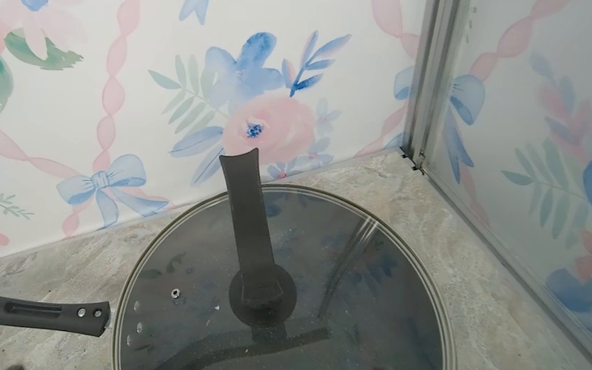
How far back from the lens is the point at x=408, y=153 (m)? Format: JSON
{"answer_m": 0.68}

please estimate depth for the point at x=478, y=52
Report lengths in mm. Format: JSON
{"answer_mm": 520}

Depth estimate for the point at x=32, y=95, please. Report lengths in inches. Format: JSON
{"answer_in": 16}

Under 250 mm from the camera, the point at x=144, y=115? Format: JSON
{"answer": false}

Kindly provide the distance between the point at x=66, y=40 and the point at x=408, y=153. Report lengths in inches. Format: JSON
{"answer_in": 22}

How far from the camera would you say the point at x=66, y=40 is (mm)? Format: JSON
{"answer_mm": 386}

